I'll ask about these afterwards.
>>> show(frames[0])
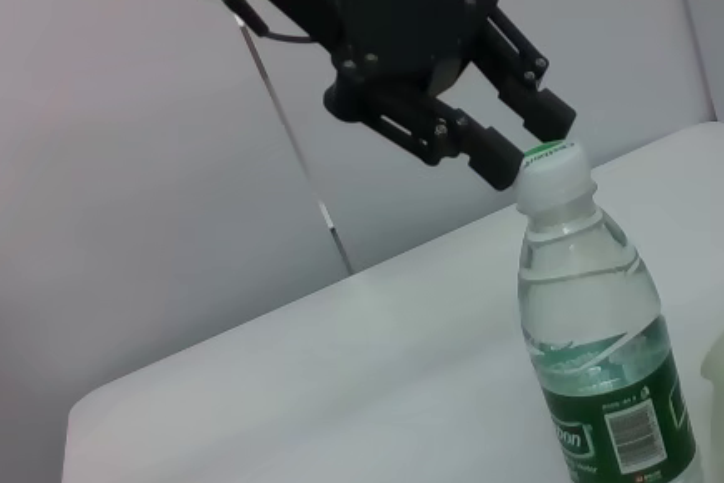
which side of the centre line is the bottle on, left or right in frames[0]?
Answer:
Right
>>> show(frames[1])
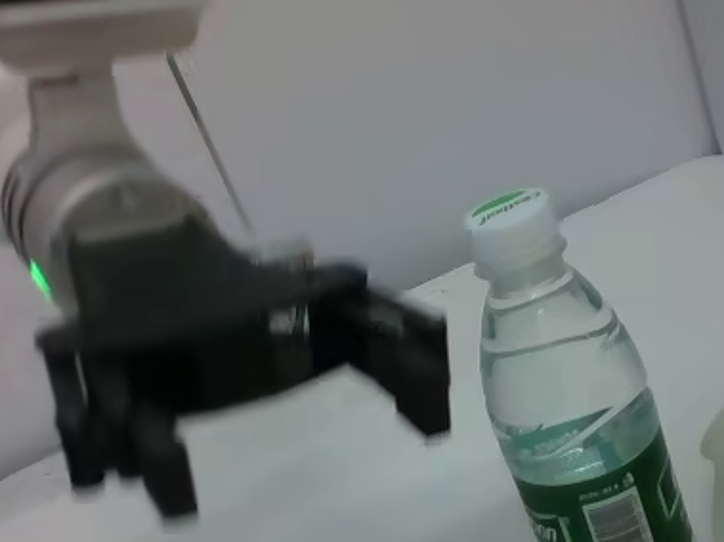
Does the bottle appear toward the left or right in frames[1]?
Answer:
Right
